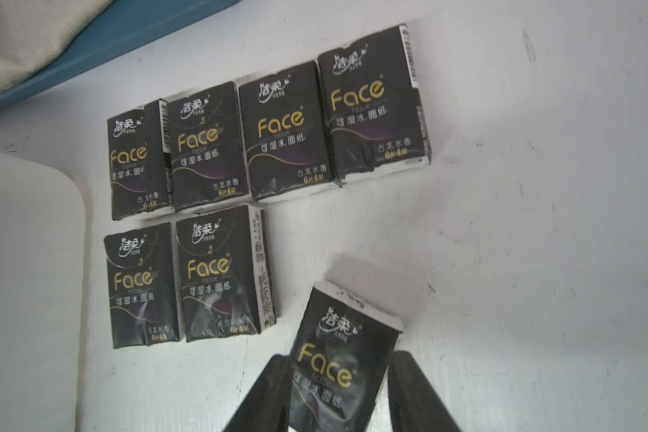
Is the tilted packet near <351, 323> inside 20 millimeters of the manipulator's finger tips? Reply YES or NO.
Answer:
NO
